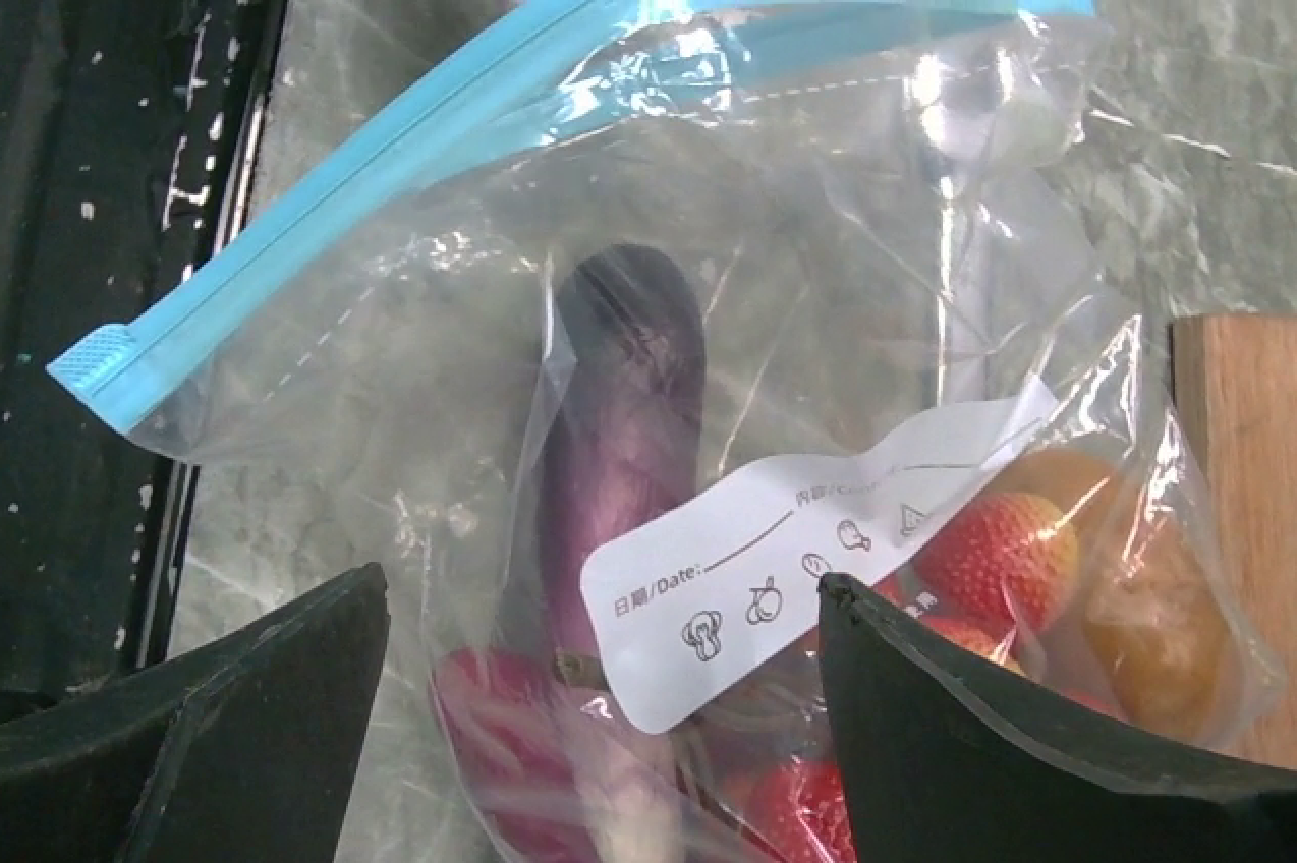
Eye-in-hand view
Which is closest to the camera between the white label and the brown fruit @ column 1155, row 629? the white label
Give me a length estimate for the brown fruit @ column 1155, row 629. about 55mm
